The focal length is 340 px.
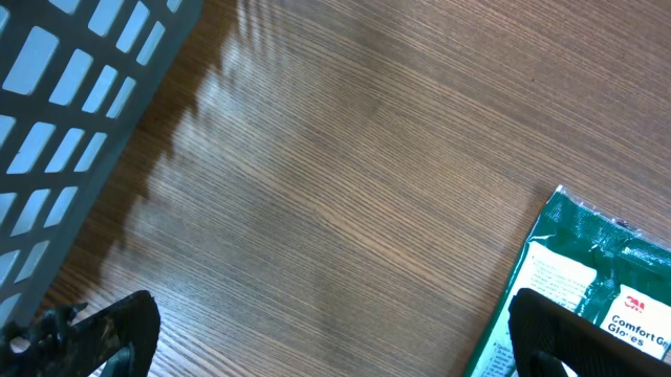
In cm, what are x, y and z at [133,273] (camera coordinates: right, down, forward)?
(-15.1, 6.2, 25.1)

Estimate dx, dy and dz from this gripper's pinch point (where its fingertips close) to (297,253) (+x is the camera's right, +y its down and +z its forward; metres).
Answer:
(-0.028, 0.014, 0.157)

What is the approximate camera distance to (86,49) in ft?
0.504

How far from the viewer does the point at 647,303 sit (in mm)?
244

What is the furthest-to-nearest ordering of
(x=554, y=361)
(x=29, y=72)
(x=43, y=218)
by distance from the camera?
(x=43, y=218), (x=29, y=72), (x=554, y=361)

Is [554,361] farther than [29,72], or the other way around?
[29,72]

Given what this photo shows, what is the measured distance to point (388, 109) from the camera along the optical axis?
0.832 ft

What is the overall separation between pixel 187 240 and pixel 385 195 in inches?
5.93

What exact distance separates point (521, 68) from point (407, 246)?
160 mm

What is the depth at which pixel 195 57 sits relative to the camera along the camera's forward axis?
251mm

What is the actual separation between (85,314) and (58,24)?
0.212 metres

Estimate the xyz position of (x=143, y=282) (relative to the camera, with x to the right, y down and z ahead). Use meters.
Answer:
(-0.144, 0.069, 0.251)

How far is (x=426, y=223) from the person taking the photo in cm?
25.4

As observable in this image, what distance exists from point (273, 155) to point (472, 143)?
149mm

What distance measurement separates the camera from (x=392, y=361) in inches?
10.00

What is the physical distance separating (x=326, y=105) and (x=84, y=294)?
229 mm

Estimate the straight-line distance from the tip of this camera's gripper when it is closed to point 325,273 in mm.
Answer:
161

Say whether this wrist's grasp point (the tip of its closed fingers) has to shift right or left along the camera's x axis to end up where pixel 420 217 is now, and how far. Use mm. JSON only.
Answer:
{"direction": "right", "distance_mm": 64}

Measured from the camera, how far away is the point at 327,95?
0.829 ft

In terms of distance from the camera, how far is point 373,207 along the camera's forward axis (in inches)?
9.98

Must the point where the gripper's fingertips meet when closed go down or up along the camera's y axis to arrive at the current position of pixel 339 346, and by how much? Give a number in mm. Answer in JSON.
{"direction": "down", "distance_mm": 83}

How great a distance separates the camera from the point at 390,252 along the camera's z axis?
0.832 ft

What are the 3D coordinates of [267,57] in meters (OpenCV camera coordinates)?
(-0.051, -0.099, 0.252)

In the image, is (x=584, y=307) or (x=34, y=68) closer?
(x=34, y=68)

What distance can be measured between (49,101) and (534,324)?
0.651 feet

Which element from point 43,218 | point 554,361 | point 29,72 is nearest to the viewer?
point 554,361

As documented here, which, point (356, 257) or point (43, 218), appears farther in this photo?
point (356, 257)
